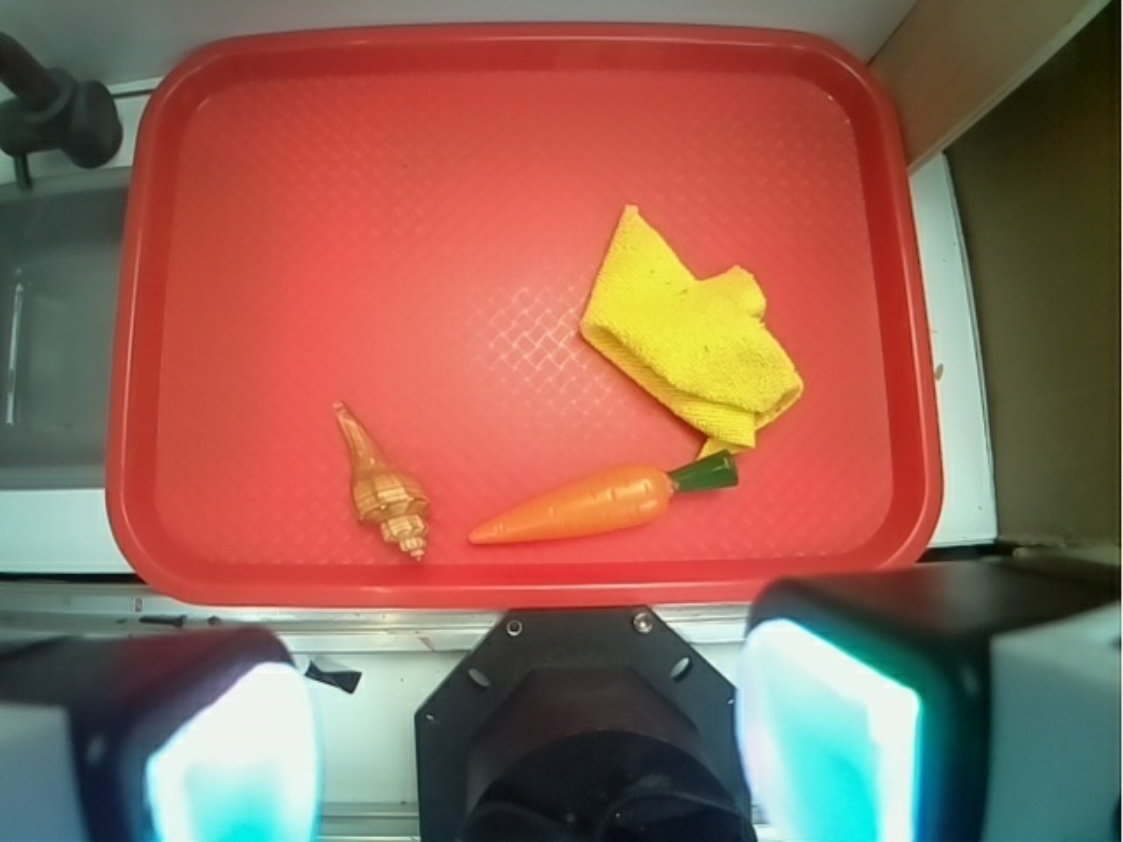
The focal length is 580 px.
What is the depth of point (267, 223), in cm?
29.6
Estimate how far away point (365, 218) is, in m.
0.30
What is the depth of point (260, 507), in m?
0.28
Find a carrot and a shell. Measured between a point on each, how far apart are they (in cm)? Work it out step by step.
Carrot: pixel (579, 509), depth ≈ 27.0 cm
Shell: pixel (385, 483), depth ≈ 26.4 cm
Offset across the image ≈ 9.0 cm
Depth offset = 27.0 - 26.4 = 0.6 cm
Straight-line distance = √(offset across the image² + depth offset²) = √(9.0² + 0.6²) = 9.0 cm
